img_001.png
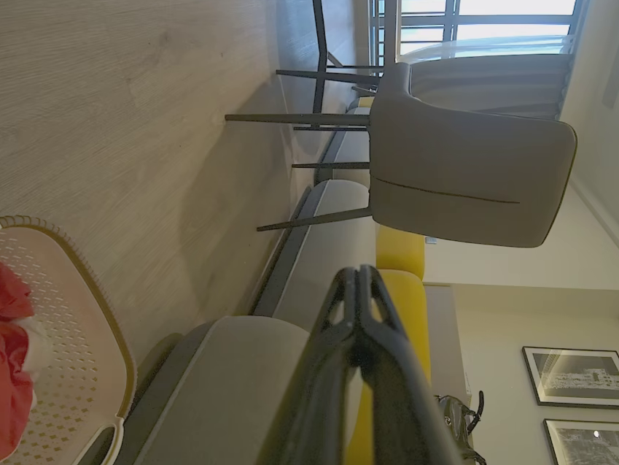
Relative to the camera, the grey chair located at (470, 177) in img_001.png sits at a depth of 92 centimeters.
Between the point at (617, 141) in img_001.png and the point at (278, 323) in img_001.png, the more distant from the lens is the point at (617, 141) in img_001.png.
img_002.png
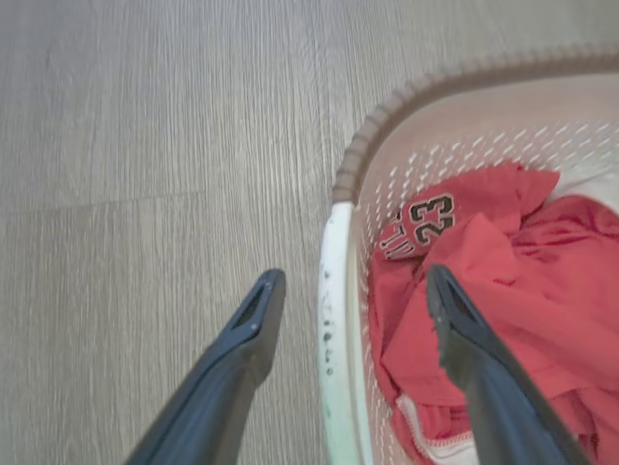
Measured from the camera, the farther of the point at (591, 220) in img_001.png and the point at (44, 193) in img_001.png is the point at (591, 220) in img_001.png.
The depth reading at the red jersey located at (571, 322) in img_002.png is 19 centimeters.
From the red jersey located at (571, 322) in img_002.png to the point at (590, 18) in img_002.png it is 34 centimeters.
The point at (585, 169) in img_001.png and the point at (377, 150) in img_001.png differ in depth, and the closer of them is the point at (377, 150) in img_001.png.
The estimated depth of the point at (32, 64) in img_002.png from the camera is 39 centimeters.
